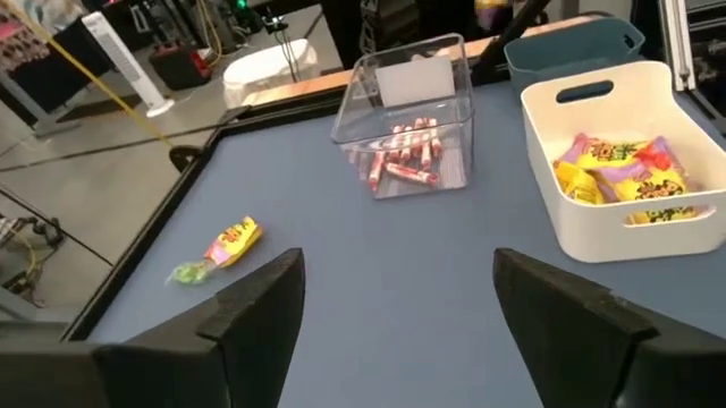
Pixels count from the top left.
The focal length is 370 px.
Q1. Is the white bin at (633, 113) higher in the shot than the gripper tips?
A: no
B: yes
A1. B: yes

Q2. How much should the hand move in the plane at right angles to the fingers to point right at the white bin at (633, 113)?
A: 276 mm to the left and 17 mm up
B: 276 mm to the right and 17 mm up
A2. B: 276 mm to the right and 17 mm up

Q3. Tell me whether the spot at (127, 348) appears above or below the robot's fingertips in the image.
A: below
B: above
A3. A: below

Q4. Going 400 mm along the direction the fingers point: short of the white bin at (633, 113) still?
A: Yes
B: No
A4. B: No

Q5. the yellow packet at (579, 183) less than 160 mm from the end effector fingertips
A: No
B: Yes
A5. A: No

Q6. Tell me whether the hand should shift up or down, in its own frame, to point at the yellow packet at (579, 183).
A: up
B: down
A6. B: down

